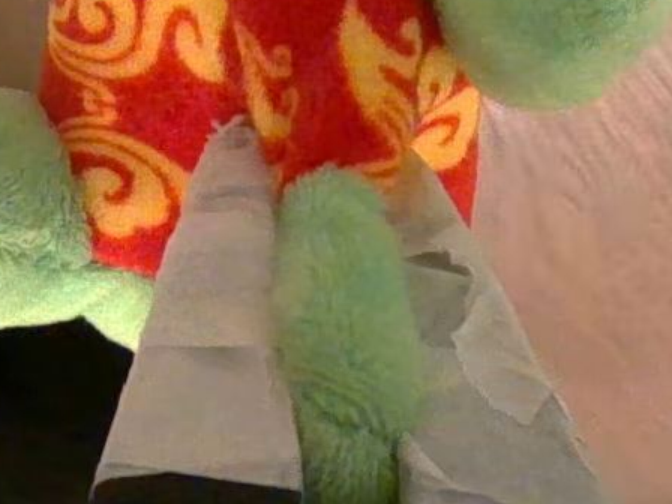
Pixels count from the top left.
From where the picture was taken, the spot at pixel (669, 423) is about 79.6 centimeters away.
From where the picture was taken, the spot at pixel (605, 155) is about 62.1 centimeters away.
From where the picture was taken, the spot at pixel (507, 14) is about 12.2 centimeters away.
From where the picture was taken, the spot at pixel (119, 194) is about 13.5 centimeters away.
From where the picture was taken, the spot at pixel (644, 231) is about 66.5 centimeters away.
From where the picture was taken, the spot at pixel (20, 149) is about 13.3 centimeters away.
